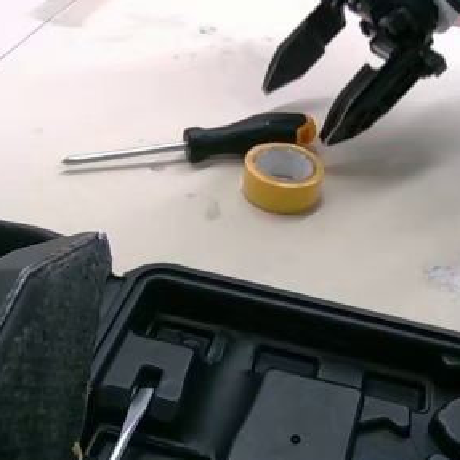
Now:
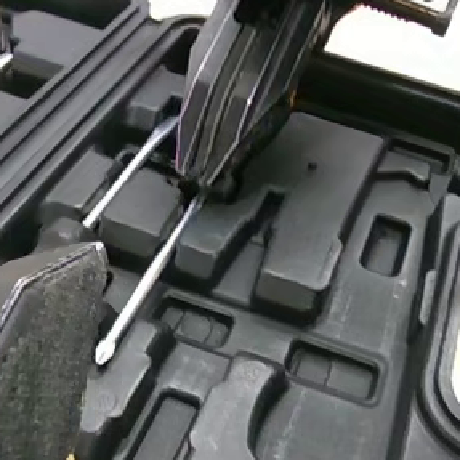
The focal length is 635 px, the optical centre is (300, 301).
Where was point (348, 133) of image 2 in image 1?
[328, 392]
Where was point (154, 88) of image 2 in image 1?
[124, 360]
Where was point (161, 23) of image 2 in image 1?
[124, 279]
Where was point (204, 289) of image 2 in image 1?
out of view
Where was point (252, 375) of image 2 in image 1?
out of view
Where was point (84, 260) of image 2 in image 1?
on the gripper
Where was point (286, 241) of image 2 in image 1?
out of view
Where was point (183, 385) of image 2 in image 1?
out of view
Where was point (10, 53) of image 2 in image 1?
out of view
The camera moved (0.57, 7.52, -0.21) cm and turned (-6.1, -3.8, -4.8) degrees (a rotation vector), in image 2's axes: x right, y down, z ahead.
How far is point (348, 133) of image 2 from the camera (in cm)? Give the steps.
Match in image 1: (328, 392)
Lens distortion: small
Without the rotation = (328, 392) rotated by (6.1, 3.8, 4.8) degrees = (365, 328)
Parallax in y = 328 - 133 = 195 px
Pixels from centre = 328 - 301 = 27 px
Depth = (focal length * move down - pixels from centre * move ahead) / parallax = (635 * 7.52 - 27 * (-0.21)) / 195 = (4775.2 - (-5.67)) / 195 = 4780.87 / 195 = 24.5 cm
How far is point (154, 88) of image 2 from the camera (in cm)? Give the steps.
Match in image 1: (124, 360)
Lens distortion: small
Without the rotation = (124, 360) rotated by (6.1, 3.8, 4.8) degrees = (168, 279)
Parallax in y = 279 - 88 = 191 px
Pixels from centre = 279 - 301 = -22 px
Depth = (focal length * move down - pixels from centre * move ahead) / parallax = (635 * 7.52 - (-22) * (-0.21)) / 191 = (4775.2 - 4.62) / 191 = 4770.58 / 191 = 25.0 cm
